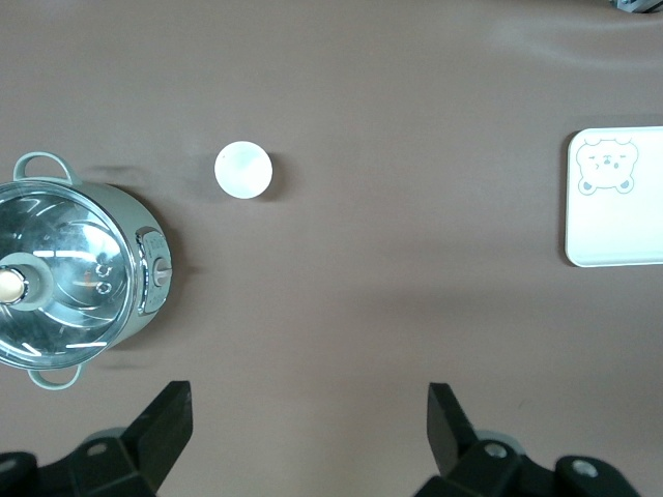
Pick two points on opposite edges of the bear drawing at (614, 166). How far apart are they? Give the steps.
True size ≈ 9.1 cm
Edge pixels: (580, 168), (635, 165)
Apparent size = √((635 - 580)² + (168 - 165)²) = 55 px
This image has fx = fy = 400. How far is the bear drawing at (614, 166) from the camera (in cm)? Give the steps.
Depth = focal length × true size / apparent size = 400 × 9.1 / 55 = 66.2 cm
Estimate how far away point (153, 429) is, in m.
0.120
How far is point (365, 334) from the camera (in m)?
0.659
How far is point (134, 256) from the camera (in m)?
0.505
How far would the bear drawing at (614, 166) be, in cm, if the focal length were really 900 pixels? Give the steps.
Depth = focal length × true size / apparent size = 900 × 9.1 / 55 = 148.9 cm
